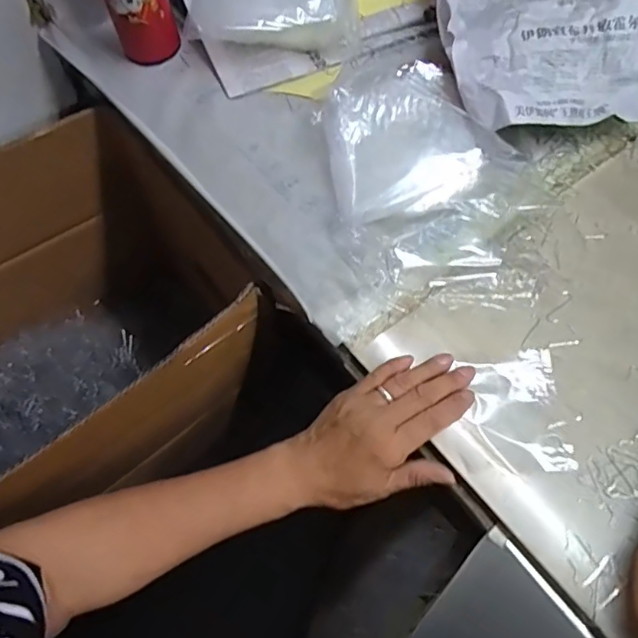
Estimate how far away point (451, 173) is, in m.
0.484
